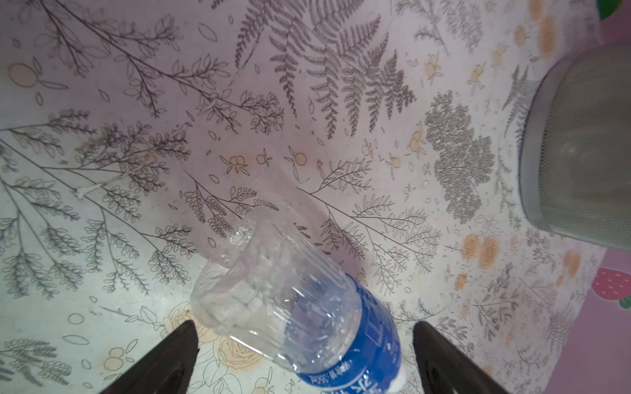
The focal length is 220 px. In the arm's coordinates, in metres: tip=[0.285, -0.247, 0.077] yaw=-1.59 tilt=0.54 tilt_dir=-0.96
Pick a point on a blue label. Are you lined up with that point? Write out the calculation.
Blue label: at (364, 372)
Where the gripper would land: (266, 266)
Error right in the picture ≈ 0.034 m
Error up in the picture ≈ -0.036 m
Picture right, in the arm's axes = (cos(yaw), sin(yaw)) = (cos(-1.59), sin(-1.59)) = (-0.019, -1.000)
Picture up, in the arm's axes = (-sin(yaw), cos(yaw)) = (1.000, -0.019)
Move = error right × picture right + error up × picture up = 0.034 × (-0.019, -1.000) + (-0.036) × (1.000, -0.019) = (-0.037, -0.033) m
New position = tip + move = (0.285, -0.247) + (-0.037, -0.033) = (0.248, -0.280) m
Distance to move = √((-0.037)² + (-0.033)²) = 0.050 m
Lined up (within 0.02 m)? 0.050 ≥ 0.02, so no
